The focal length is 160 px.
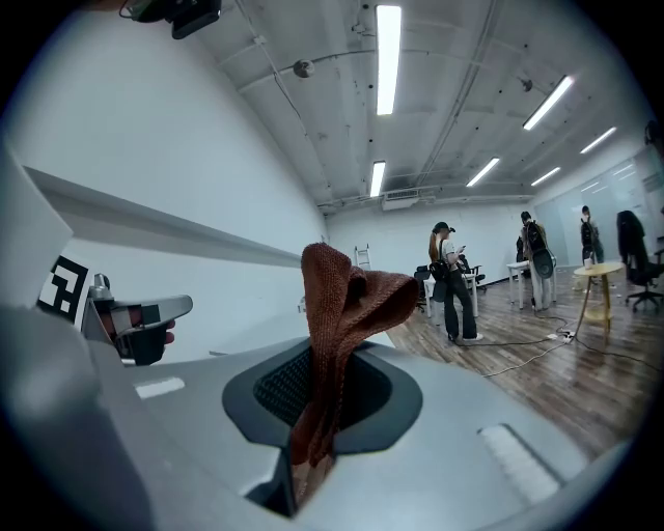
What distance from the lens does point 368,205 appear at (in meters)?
4.486

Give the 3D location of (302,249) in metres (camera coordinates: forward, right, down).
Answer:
(2.411, -0.439, -0.206)

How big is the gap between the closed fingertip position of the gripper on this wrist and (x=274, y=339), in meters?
0.950

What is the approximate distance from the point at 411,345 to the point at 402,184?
3.872 m

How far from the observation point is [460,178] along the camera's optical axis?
12.028 feet

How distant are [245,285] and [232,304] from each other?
0.218 m

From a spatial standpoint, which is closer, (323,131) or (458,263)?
(458,263)

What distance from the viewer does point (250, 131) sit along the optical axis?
130.9cm

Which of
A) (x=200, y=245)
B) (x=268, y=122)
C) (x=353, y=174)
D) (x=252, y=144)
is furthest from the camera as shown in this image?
(x=353, y=174)

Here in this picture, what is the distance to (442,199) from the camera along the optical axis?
3.668m

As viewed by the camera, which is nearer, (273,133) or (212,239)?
(212,239)

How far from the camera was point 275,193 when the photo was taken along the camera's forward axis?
1.780 meters

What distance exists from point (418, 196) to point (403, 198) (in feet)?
1.519

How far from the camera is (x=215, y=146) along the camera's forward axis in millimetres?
841

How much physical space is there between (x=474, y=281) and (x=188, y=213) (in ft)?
11.500

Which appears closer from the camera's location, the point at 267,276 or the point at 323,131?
the point at 267,276

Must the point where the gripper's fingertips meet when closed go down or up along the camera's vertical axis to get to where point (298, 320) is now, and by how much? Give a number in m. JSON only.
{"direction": "down", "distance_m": 0.463}

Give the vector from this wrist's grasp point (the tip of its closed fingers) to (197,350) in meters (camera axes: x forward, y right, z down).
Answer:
(0.542, -0.733, 0.435)

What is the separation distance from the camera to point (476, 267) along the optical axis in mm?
3561

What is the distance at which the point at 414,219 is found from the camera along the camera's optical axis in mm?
4174

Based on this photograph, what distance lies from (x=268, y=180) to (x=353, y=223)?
10.620ft

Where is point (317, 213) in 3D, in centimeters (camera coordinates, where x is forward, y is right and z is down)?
(400.2, -33.2, -130.2)

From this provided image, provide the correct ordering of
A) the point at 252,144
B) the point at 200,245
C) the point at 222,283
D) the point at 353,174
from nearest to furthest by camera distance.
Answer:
the point at 200,245 < the point at 222,283 < the point at 252,144 < the point at 353,174

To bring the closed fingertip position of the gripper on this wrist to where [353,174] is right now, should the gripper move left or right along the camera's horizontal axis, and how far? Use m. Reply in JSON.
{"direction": "right", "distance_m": 0.511}

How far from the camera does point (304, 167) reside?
8.814 ft

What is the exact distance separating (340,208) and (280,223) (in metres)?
3.065

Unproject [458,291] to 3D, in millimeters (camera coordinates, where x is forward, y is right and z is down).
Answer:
(1653, 1617, 373)
